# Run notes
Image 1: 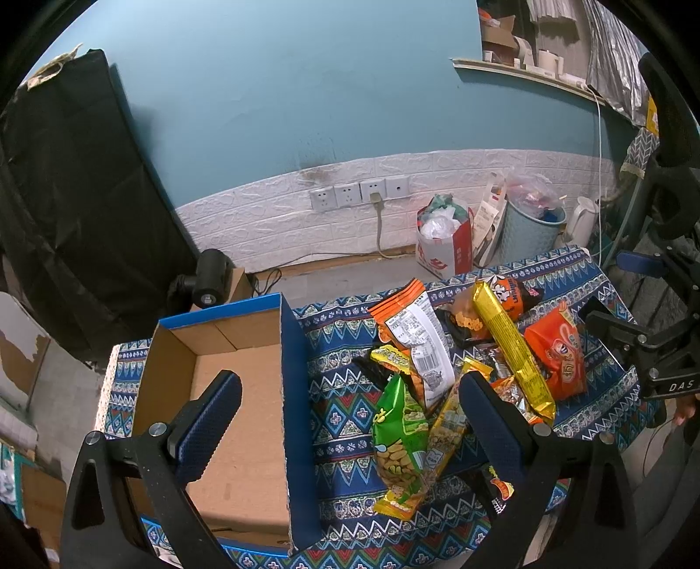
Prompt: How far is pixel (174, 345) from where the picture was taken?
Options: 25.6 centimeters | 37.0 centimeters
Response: 37.0 centimeters

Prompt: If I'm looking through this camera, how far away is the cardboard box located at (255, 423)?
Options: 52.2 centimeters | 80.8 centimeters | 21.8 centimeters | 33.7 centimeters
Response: 33.7 centimeters

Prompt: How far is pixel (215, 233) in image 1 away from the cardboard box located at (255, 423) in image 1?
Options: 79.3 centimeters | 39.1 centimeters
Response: 79.3 centimeters

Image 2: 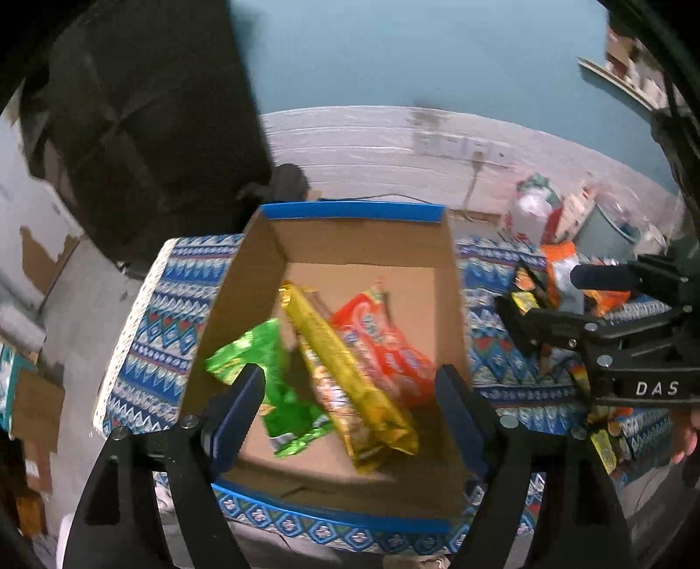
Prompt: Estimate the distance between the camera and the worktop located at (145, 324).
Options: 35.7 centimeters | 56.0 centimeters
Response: 35.7 centimeters

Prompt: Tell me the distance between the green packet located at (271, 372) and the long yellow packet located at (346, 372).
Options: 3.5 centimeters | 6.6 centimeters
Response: 6.6 centimeters

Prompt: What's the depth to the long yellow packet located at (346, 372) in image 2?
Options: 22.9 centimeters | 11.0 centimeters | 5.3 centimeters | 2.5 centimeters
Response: 22.9 centimeters

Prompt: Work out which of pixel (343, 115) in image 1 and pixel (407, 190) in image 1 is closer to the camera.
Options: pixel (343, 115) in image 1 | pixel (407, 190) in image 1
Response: pixel (343, 115) in image 1

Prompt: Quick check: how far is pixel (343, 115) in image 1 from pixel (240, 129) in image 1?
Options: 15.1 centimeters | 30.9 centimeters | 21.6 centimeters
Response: 30.9 centimeters

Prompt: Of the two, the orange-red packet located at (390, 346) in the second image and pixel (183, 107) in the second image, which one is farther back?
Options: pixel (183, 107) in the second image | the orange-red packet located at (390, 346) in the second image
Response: pixel (183, 107) in the second image

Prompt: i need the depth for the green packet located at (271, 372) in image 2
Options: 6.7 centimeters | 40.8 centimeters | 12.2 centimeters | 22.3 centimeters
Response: 22.3 centimeters

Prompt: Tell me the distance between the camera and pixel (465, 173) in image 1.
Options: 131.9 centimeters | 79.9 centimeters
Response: 79.9 centimeters

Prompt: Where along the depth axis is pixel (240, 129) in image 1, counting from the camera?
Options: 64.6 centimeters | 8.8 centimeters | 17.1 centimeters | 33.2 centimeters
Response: 64.6 centimeters

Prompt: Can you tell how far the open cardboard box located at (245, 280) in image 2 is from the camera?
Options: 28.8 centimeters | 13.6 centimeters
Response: 28.8 centimeters

